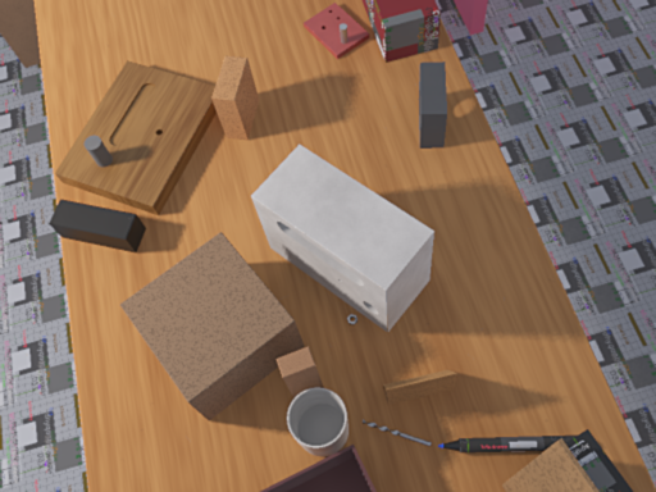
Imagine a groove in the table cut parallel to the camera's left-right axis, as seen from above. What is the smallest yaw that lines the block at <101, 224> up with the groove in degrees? 15 degrees
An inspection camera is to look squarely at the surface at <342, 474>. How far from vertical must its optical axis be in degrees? 0 degrees
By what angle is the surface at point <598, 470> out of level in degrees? 0 degrees
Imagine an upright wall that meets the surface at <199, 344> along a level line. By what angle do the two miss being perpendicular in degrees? 0 degrees
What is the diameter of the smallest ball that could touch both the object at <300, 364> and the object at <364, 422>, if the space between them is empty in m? 0.049m
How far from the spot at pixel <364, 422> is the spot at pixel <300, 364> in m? 0.112m
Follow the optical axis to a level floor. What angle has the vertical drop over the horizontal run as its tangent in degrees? 64 degrees
